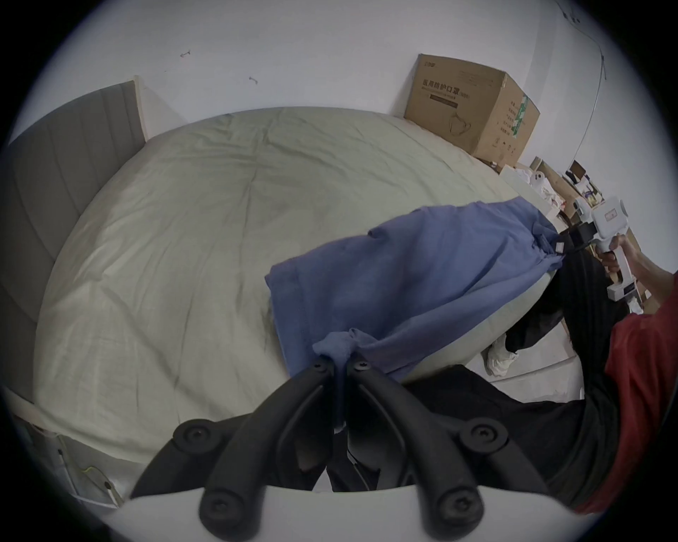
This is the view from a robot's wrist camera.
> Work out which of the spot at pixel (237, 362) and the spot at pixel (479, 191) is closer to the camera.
spot at pixel (237, 362)
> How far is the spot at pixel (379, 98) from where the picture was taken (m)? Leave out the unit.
0.89
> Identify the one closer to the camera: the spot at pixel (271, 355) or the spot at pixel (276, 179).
spot at pixel (271, 355)
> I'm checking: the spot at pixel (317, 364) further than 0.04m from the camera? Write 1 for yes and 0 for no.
1
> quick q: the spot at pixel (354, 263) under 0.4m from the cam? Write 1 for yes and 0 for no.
1
